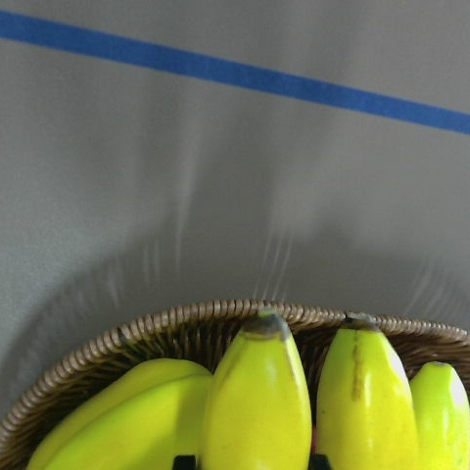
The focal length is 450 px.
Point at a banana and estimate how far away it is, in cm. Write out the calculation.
Position in the image: (257, 421)
Edge pixels: (210, 389), (306, 389)
Apparent span = 306 - 210 = 96 px
Physical span ≈ 3.3 cm
Distance = focal length * physical span / apparent span = 450 * 3.3 / 96 = 15.5 cm
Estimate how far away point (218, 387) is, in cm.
15.2
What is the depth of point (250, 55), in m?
0.20
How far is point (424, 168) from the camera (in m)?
0.25
